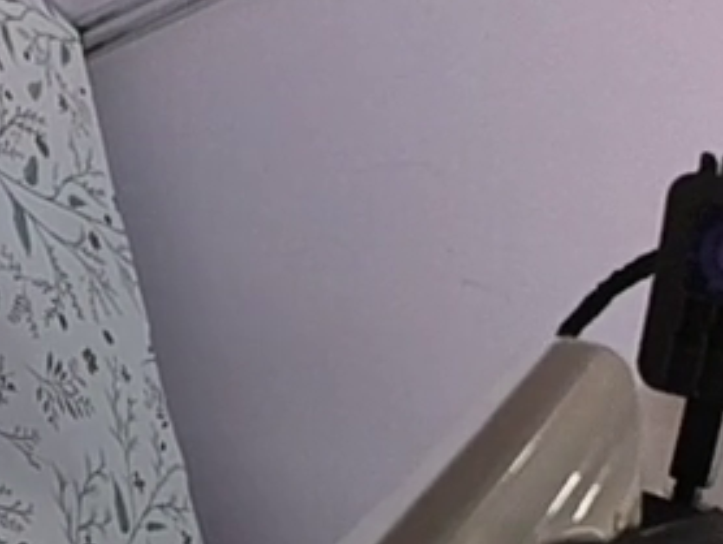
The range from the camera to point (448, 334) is 64.4 cm.
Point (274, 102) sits 72.4 cm from the camera.
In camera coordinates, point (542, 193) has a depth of 65.7 cm.
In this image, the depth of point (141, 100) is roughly 75.1 cm.
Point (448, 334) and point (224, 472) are 19.6 cm apart.
